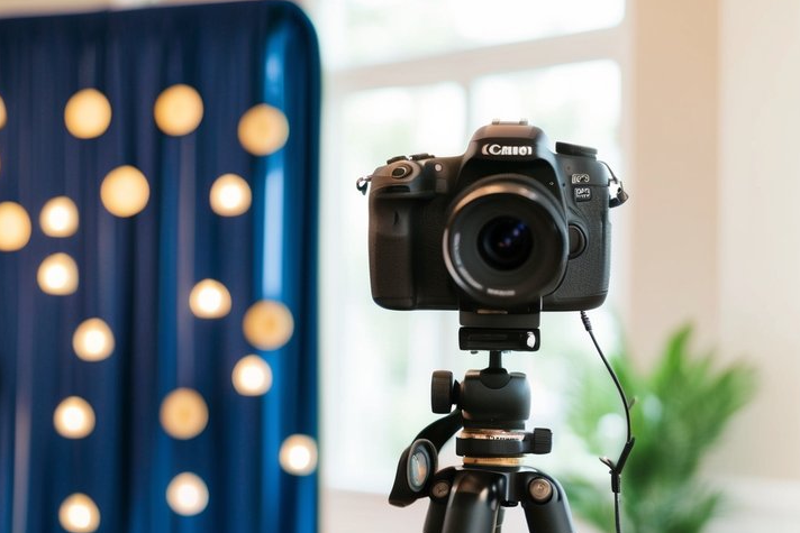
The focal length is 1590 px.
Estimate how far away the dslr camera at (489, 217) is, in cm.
175.4
